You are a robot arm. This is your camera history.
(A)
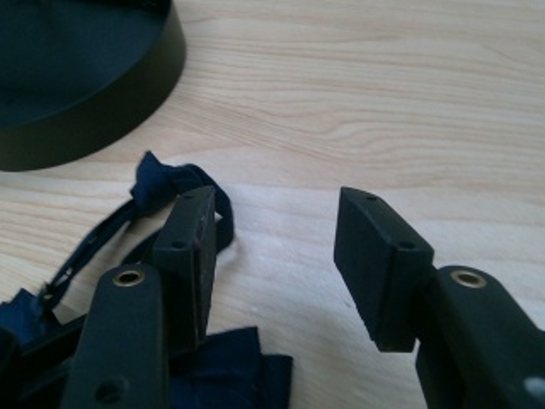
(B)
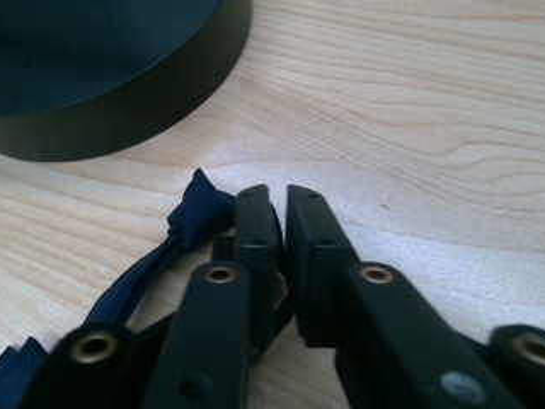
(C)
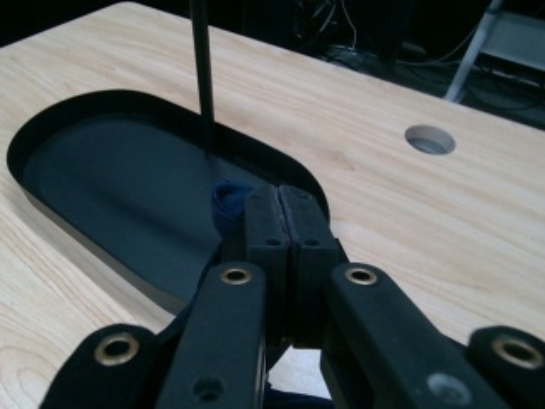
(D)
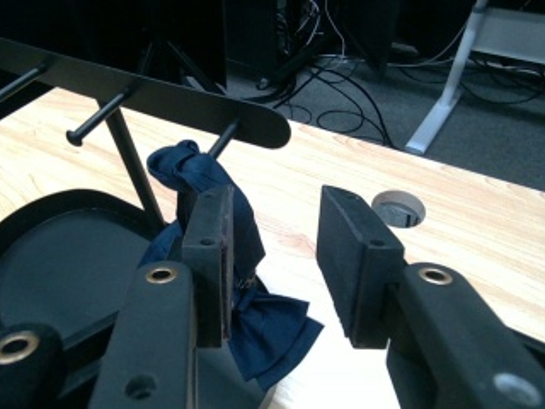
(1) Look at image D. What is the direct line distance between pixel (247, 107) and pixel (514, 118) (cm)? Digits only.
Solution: 166.4
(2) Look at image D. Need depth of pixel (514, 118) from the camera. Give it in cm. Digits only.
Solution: 149.8
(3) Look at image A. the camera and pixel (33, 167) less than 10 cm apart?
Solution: no
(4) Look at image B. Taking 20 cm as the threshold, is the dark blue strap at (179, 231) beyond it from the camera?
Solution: no
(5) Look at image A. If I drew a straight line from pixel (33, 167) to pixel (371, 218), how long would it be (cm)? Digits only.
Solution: 16.9
